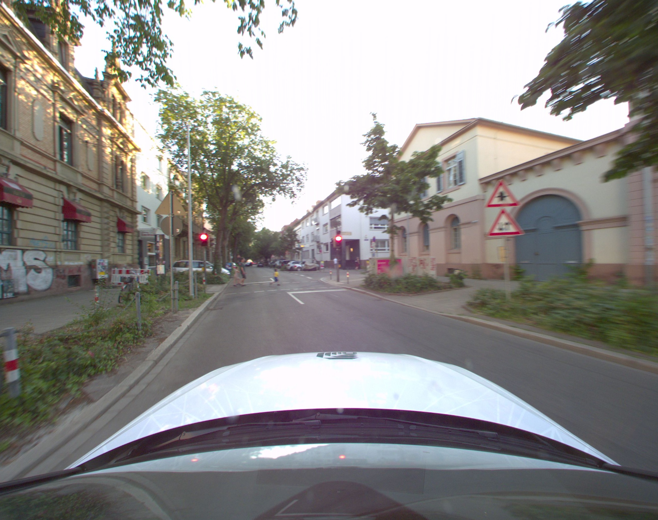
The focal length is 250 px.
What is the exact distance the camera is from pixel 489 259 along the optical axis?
44.4 feet

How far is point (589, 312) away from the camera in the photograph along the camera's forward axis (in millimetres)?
4481

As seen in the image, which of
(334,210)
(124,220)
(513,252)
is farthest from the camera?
(334,210)

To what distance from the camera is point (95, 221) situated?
13.6 meters

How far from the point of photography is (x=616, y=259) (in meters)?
8.91

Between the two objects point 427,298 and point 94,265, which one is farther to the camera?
point 94,265

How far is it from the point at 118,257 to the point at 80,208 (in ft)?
16.6

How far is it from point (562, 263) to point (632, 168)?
6.63 metres

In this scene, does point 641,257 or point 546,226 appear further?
point 546,226

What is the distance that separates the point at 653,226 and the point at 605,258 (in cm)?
169

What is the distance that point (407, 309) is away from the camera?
7.72 m

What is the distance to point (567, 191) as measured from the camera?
10197 mm

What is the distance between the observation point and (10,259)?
8604mm

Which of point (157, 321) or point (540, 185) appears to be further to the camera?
point (540, 185)

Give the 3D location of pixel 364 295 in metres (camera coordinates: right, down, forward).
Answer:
(1.34, 1.62, 10.78)

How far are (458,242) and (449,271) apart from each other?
190 centimetres

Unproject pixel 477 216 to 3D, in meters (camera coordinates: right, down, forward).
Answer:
(8.00, -2.28, 13.71)

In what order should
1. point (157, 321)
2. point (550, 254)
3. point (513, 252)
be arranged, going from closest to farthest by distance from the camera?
point (157, 321)
point (550, 254)
point (513, 252)

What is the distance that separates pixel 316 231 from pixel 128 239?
3028 cm

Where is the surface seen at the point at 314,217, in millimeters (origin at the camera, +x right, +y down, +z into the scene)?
(-3603, -7595, 46086)

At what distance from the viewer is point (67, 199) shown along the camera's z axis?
1141cm

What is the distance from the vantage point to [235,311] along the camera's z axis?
26.5 feet

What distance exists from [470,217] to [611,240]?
19.1 ft
